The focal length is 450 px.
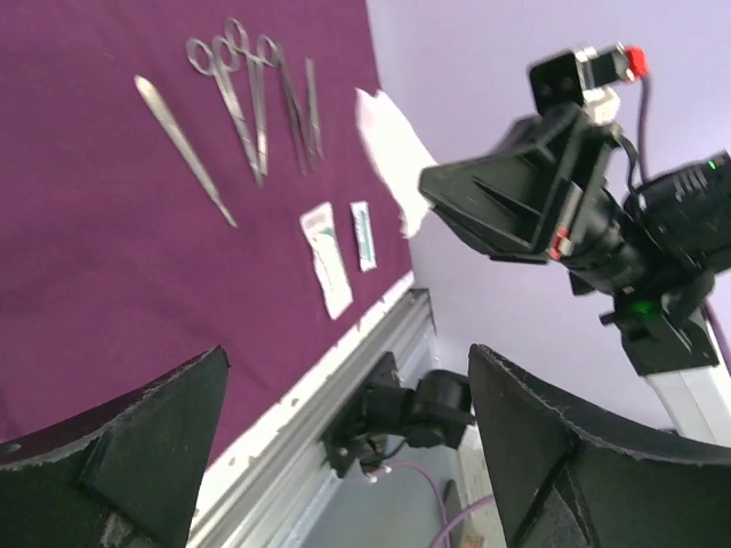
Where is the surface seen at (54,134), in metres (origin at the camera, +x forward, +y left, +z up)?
(0.269, 0.194, 0.088)

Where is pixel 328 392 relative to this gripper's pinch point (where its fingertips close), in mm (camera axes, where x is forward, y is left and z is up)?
(387, 45, -113)

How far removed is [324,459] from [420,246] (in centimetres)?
41.1

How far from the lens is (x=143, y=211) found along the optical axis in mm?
321

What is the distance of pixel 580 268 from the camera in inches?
12.64

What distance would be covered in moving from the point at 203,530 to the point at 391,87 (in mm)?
644

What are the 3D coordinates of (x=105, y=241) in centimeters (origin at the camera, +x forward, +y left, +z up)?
(29.3, 17.7, 2.4)

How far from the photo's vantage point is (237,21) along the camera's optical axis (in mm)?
414

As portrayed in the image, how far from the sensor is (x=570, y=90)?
0.998ft

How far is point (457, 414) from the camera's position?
0.511 m

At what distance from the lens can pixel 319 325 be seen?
1.693 ft

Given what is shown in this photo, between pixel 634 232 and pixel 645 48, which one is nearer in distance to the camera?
pixel 634 232

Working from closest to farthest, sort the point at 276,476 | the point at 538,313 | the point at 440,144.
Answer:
1. the point at 276,476
2. the point at 440,144
3. the point at 538,313

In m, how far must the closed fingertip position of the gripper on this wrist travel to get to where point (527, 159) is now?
0.189

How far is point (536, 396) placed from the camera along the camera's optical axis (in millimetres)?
98

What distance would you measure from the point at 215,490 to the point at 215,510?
17 mm

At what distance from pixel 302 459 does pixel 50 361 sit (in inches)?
11.44

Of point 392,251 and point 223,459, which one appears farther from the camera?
point 392,251

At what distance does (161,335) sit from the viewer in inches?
13.01

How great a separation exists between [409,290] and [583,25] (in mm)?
475

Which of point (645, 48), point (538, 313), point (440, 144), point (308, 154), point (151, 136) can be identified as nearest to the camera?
point (151, 136)

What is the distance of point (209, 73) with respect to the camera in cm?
38.0

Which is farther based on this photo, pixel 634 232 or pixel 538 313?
pixel 538 313

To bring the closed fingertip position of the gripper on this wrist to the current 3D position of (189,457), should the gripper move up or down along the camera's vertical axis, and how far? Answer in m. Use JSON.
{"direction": "down", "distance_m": 0.022}

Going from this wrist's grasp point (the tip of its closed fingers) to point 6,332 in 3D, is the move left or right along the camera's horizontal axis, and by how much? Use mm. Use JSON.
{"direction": "left", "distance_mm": 193}

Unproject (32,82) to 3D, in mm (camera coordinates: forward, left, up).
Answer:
(259, 200, 115)

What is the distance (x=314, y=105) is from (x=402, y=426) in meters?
0.400
